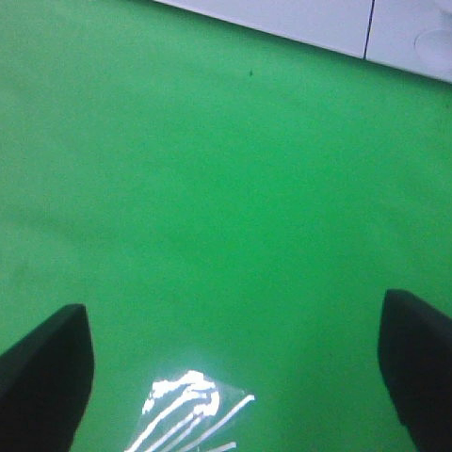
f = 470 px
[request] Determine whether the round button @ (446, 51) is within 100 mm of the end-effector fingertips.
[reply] Nope
